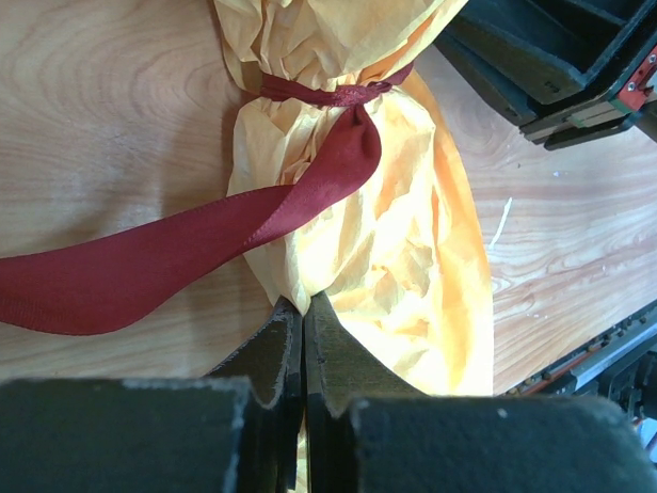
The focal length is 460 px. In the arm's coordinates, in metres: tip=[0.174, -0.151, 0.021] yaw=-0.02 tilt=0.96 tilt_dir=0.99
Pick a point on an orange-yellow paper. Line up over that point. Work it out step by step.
Orange-yellow paper: pixel (388, 252)
Spot straight below the gripper: (270, 284)
Error right in the picture ~ 0.021 m
Error up in the picture ~ 0.014 m
Picture right, in the arm's axes = (cos(yaw), sin(yaw)) = (cos(-0.02), sin(-0.02)) = (1.000, -0.020)
Picture up, in the arm's axes = (-sin(yaw), cos(yaw)) = (0.020, 1.000)
Move = error right * picture right + error up * picture up = 0.021 * (1.000, -0.020) + 0.014 * (0.020, 1.000) = (0.021, 0.014) m
Goal = tip + move = (0.174, -0.151) + (0.021, 0.014) = (0.195, -0.137) m
Length of the move = sqrt(0.021**2 + 0.014**2) = 0.025 m
Lined up to begin with (within 0.02 m)? 0.025 >= 0.02, so no
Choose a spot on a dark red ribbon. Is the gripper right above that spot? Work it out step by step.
Dark red ribbon: pixel (81, 289)
Spot straight below the gripper: (270, 284)
Error right in the picture ~ -0.065 m
Error up in the picture ~ 0.010 m
Picture right, in the arm's axes = (cos(yaw), sin(yaw)) = (cos(-0.02), sin(-0.02)) = (1.000, -0.020)
Picture up, in the arm's axes = (-sin(yaw), cos(yaw)) = (0.020, 1.000)
Move = error right * picture right + error up * picture up = -0.065 * (1.000, -0.020) + 0.010 * (0.020, 1.000) = (-0.065, 0.011) m
Goal = tip + move = (0.174, -0.151) + (-0.065, 0.011) = (0.109, -0.140) m
Length of the move = sqrt((-0.065)**2 + 0.011**2) = 0.066 m
Lined up (within 0.02 m)? 0.066 >= 0.02, so no
